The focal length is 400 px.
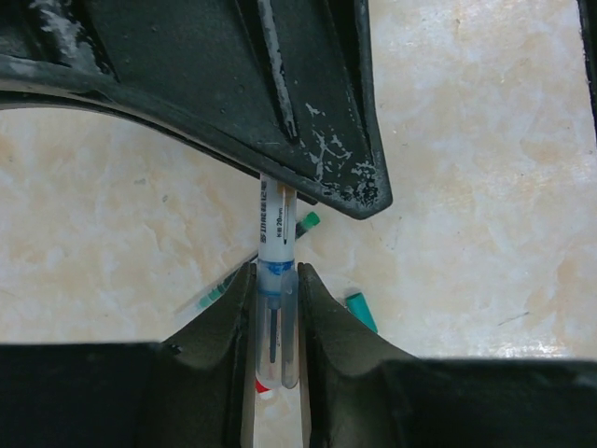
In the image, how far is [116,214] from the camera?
32.3cm

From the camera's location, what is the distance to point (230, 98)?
0.093 m

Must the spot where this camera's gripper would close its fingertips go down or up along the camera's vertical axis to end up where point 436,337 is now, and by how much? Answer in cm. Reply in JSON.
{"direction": "down", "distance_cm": 5.8}

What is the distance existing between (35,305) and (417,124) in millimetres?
354

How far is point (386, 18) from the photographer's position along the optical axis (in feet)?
0.872

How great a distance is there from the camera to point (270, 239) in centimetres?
11.9

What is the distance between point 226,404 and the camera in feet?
0.175

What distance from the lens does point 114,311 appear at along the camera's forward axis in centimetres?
33.2

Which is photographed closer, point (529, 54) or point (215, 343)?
point (215, 343)

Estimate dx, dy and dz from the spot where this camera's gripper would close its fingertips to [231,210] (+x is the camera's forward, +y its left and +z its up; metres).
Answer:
(0.152, 0.043, 0.029)

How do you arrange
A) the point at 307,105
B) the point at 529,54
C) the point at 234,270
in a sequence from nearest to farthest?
the point at 307,105
the point at 529,54
the point at 234,270

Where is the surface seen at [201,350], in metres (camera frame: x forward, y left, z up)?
(0.073, 0.018, -0.023)

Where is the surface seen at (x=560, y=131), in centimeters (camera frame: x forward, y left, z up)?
(25.0, -15.9, 5.6)

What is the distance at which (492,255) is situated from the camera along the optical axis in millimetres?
265

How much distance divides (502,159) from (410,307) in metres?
0.112

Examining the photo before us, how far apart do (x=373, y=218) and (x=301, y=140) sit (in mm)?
185

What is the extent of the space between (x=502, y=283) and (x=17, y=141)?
40.2 centimetres

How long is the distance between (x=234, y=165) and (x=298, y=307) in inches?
1.89

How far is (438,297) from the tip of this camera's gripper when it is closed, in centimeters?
16.4

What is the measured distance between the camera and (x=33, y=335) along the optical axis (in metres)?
0.354

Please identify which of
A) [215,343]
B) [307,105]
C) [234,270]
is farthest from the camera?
[234,270]

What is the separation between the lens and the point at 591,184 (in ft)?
0.818

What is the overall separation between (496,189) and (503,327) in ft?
0.293

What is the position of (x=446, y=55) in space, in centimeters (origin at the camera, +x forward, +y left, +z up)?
(26.0, -9.4, 10.7)

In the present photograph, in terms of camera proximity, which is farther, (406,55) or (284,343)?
(406,55)

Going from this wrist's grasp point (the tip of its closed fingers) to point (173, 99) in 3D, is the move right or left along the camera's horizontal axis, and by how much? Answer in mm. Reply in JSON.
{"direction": "left", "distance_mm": 20}
